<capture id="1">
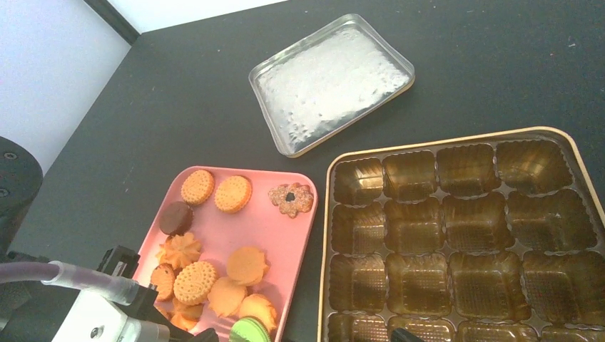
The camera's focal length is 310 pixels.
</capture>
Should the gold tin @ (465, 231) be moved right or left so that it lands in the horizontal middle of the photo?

Left

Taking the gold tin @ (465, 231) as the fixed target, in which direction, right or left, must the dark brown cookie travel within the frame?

Right

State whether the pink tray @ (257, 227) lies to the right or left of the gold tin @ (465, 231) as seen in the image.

Left

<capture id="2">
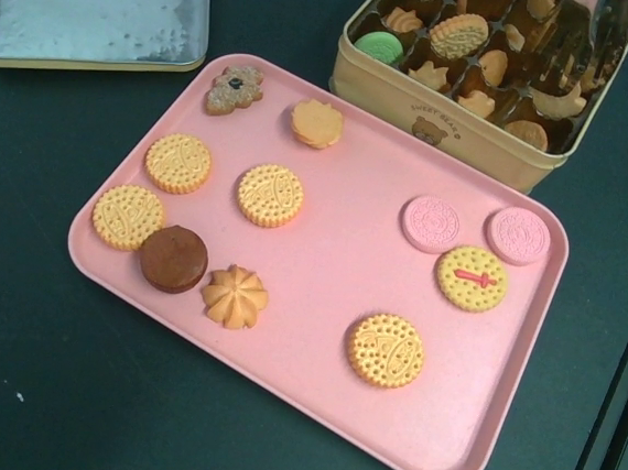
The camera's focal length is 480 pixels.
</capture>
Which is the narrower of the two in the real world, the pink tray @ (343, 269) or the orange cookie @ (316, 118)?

The orange cookie

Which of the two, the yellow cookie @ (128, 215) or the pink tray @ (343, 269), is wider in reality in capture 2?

The pink tray

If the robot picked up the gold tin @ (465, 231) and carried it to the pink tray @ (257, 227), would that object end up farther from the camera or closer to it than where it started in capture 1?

Farther

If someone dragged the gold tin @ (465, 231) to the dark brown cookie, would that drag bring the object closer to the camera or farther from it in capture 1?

Farther

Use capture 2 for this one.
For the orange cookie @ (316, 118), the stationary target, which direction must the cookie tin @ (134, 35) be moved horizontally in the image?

Right

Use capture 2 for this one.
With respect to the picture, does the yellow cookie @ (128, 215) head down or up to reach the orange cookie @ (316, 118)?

Up

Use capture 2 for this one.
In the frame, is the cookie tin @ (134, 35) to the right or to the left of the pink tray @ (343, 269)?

Left

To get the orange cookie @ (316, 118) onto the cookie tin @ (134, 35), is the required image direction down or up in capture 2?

Up

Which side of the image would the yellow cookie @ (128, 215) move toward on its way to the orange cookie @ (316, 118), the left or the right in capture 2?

Right

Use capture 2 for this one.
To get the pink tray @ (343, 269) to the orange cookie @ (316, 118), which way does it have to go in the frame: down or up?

Up

